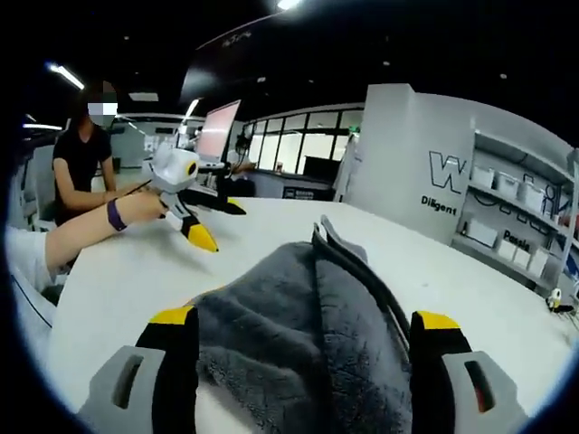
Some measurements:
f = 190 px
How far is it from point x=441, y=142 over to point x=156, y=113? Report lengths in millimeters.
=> 6678 millimeters
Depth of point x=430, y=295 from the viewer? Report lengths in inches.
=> 11.5 inches
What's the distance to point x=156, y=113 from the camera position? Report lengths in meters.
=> 3.639 meters
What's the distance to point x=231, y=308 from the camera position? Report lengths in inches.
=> 6.4 inches
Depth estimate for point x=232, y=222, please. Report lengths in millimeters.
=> 463 millimeters
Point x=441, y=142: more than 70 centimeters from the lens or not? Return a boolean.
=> true
